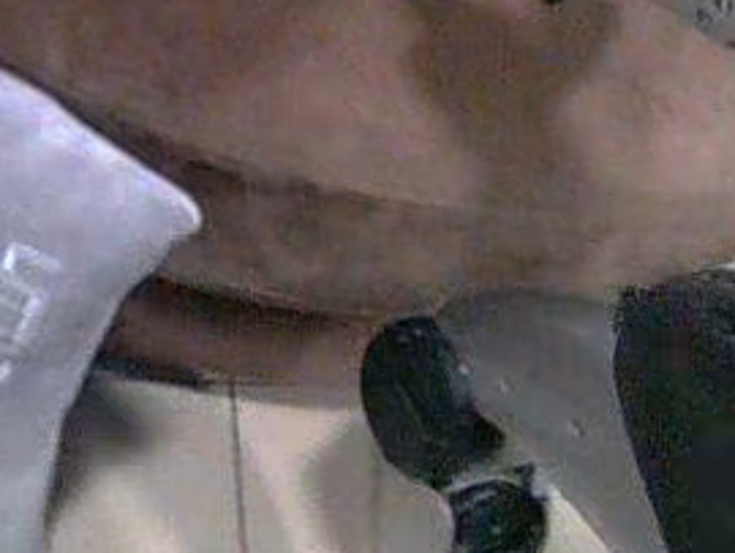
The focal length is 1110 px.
Query: Distance of pixel 581,265 from the lens? (Unit: centimeters)
Result: 61.5
Query: Pixel 145,47 is how far from the camera? (Unit: centimeters)
Result: 51.2
Query: What distance separates pixel 390,50 from the camera? (Unit: centimeters)
Result: 52.5
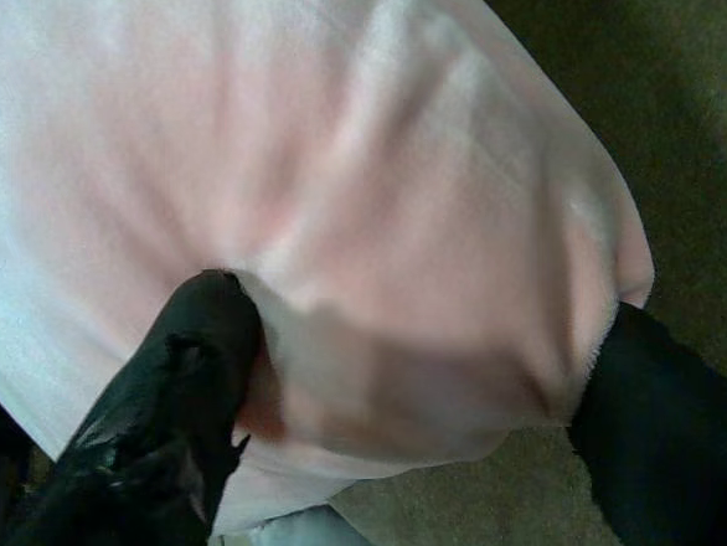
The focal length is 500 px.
Query: Distance of pixel 396,282 from the lens? (Unit: centimeters)
Result: 7.9
Query: Pixel 46,353 is how far from the camera? (Unit: centimeters)
Result: 11.9
Query: What distance separates pixel 302,448 from the camera? (Unit: centimeters)
Result: 9.9
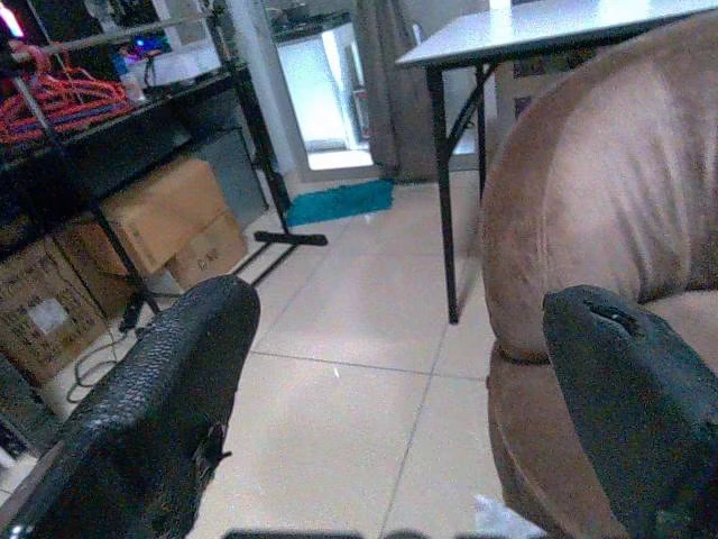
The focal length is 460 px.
Query: Distance of pixel 613,498 from the lens? (Unit: centimeters)
Result: 8.1
Query: Pixel 551,100 is how far from the camera? (Unit: centimeters)
Result: 65.9
Query: What distance separates pixel 36,58 from the camera? (Unit: centimeters)
Result: 106.6
